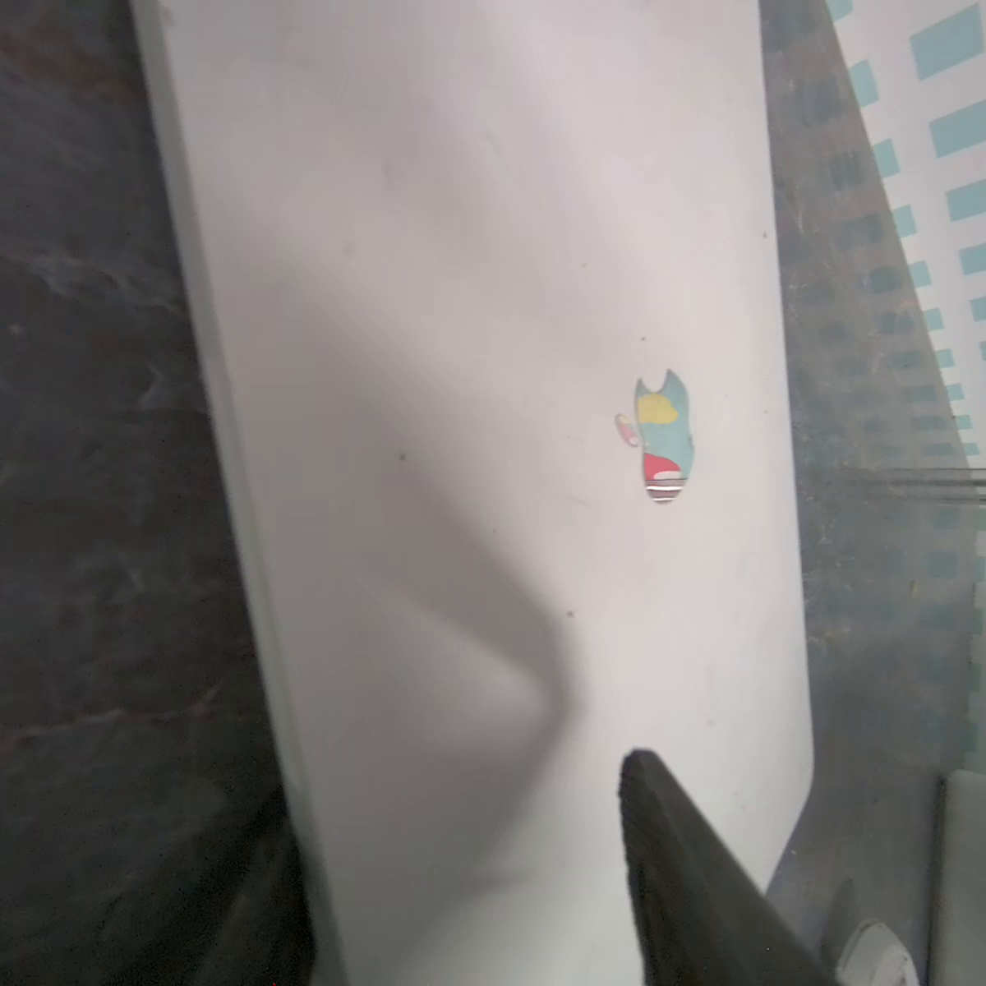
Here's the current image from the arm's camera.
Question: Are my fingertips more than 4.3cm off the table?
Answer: no

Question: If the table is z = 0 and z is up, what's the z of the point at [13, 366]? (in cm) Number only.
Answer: 0.0

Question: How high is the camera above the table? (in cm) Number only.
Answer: 9.1

